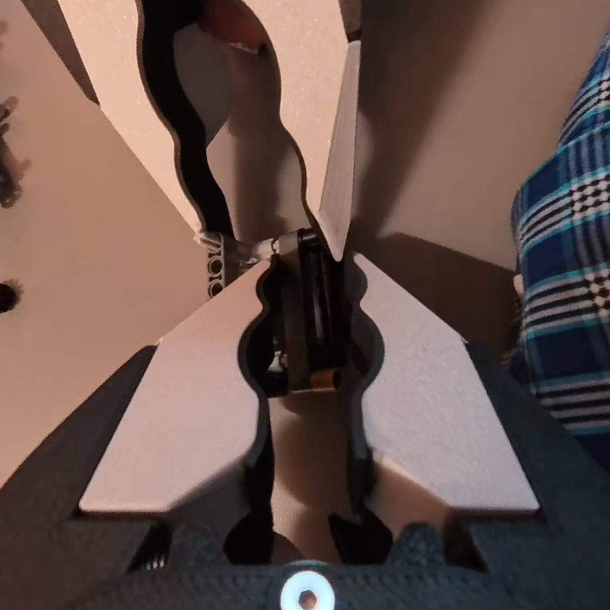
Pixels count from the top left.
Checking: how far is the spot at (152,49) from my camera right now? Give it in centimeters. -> Close to 11.8 cm.
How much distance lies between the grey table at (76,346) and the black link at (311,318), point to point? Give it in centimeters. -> 10.3 cm or so.
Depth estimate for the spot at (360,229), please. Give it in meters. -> Looks like 0.162 m.
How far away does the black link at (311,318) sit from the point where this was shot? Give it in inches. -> Looks like 5.5 in.
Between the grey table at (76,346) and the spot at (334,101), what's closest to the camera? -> Pretty sure it's the spot at (334,101).
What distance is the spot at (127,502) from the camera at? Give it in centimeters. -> About 6.4 cm.
